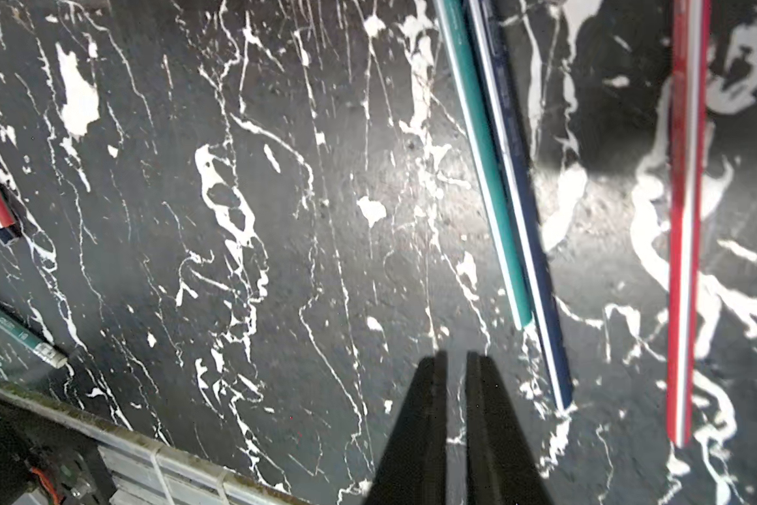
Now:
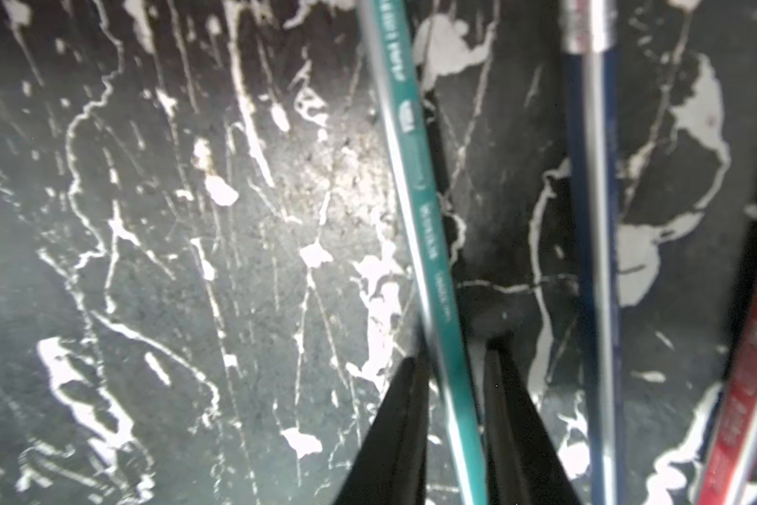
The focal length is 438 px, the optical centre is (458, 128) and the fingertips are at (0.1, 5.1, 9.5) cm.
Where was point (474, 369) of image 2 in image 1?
[491, 104]
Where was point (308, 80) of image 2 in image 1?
out of view
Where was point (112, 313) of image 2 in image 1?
[243, 112]
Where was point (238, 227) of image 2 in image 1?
[324, 14]
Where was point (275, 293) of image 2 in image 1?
[348, 66]
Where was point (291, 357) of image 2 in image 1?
[361, 125]
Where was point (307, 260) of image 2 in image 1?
[368, 31]
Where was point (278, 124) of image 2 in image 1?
out of view
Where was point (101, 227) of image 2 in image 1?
[238, 37]
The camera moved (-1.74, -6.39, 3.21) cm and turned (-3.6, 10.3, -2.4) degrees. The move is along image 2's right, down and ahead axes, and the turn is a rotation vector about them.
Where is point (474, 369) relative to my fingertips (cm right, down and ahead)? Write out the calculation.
Same point in image 1: (491, 104)
Lens distortion: small
Without the rotation = (491, 104) rotated by (3.6, -10.3, 2.4) degrees = (414, 76)
Disparity in y = 76 − 369 = -293 px
Pixels from centre = 76 − 128 = -52 px
Depth = (focal length × move down − pixels from centre × move ahead) / disparity = (438 × (-6.39) − (-52) × 3.21) / (-293) = (-2798.82 − (-166.92)) / (-293) = -2631.9 / (-293) = 9.0 cm
Right of the camera ≈ 0.3 cm
Down from the camera ≈ 4.6 cm
Offset = (right, down, depth) − fingertips = (0.3, 4.6, 9.0) − (0.1, 5.1, 9.5) = (0.2, -0.5, -0.5) cm
Would the fingertips close on that exact spot? yes
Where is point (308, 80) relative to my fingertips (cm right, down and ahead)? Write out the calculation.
Same point in image 1: out of view, so can't triangulate
Depth by eye ≈ 7.7 cm
Right of the camera = (x − centre x) × depth / focal length = (308 − 458) × 7.7 / 438 = -2.6 cm
Down from the camera = (y − centre y) × depth / focal length = (80 − 128) × 7.7 / 438 = -0.8 cm
Offset = (right, down, depth) − fingertips = (-2.6, -0.8, 7.7) − (0.1, 5.1, 9.5) = (-2.7, -5.9, -1.8) cm
Would the fingertips close on that exact spot? no
